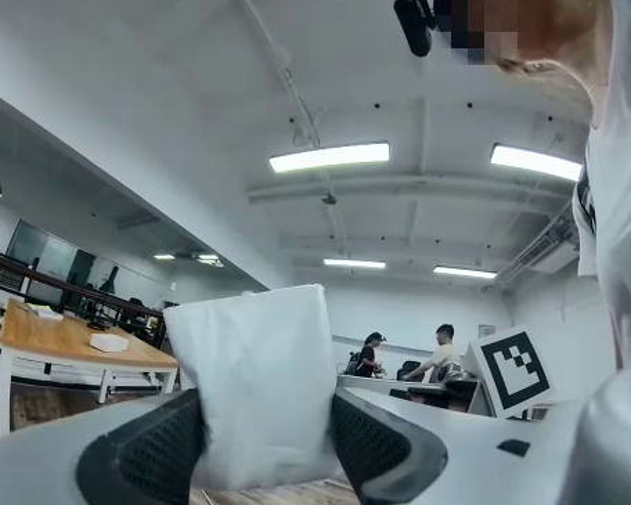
point (x=112, y=122) range from camera (meters) = 1.4
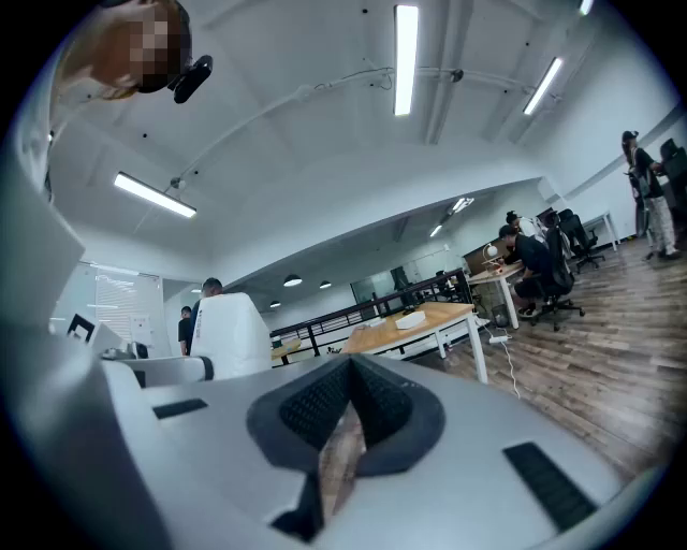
point (x=261, y=146) range from camera (meters) = 2.1
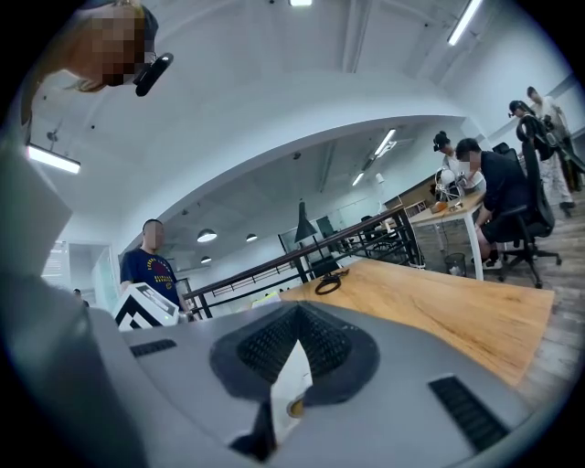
point (x=319, y=111) range from camera (meters) = 1.5
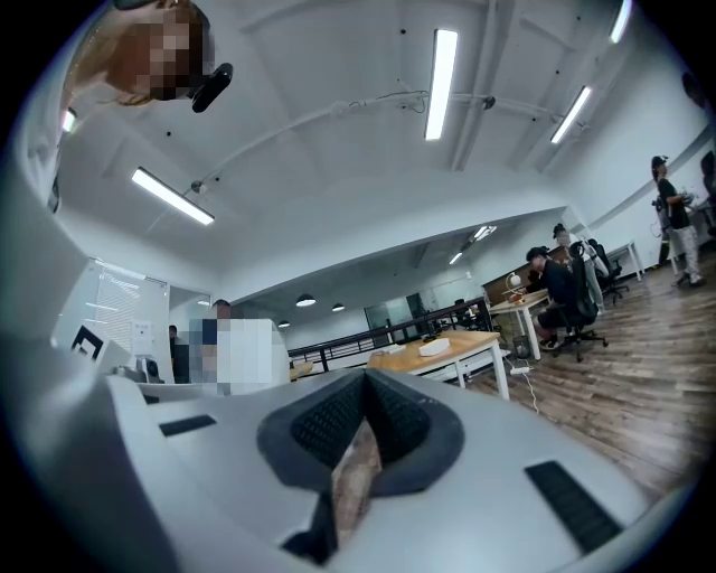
point (x=265, y=283) range from camera (meters) = 2.8
